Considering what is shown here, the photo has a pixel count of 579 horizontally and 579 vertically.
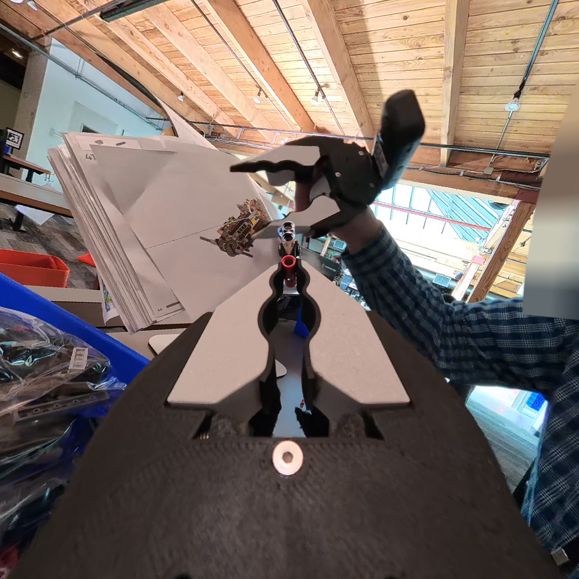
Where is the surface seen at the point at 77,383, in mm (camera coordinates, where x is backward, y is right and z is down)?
(-140, -122, 54)

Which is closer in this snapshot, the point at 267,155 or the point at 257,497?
the point at 257,497

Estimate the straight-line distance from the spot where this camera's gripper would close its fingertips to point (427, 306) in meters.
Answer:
0.313

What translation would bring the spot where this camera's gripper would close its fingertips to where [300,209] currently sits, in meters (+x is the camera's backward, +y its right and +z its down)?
(-0.159, 0.014, -0.087)

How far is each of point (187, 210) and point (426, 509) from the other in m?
0.296

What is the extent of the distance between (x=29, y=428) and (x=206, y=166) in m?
0.295

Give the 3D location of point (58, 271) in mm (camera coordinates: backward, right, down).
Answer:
(-1653, -1573, -120)

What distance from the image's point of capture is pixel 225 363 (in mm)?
74

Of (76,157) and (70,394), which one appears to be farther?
(76,157)

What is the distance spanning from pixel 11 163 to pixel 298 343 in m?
3.938

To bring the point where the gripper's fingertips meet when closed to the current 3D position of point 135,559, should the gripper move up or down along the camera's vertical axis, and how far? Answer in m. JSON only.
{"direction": "down", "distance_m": 0.057}

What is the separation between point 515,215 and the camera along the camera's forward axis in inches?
135.99

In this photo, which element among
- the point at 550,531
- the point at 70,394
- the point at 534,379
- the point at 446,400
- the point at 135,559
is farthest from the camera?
the point at 534,379

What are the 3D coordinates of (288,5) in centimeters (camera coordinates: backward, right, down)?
(-266.4, -1.2, -311.0)

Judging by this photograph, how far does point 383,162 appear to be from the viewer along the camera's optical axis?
0.841 feet

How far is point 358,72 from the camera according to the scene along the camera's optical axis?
10.360ft

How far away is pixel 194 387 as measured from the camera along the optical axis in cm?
6.7

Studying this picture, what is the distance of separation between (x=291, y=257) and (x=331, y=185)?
0.619 ft

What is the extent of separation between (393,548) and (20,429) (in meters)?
0.172

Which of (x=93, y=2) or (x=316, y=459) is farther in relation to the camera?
(x=93, y=2)

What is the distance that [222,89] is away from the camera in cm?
436.3

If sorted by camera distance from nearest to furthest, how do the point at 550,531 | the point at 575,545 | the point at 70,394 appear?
1. the point at 70,394
2. the point at 575,545
3. the point at 550,531

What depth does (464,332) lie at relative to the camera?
0.375 meters

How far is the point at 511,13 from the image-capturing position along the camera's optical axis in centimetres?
199.0

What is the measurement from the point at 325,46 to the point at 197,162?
11.293ft

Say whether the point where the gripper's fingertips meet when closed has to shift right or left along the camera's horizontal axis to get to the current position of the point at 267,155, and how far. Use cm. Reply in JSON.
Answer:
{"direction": "left", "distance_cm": 2.4}

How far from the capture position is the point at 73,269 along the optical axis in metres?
2.459
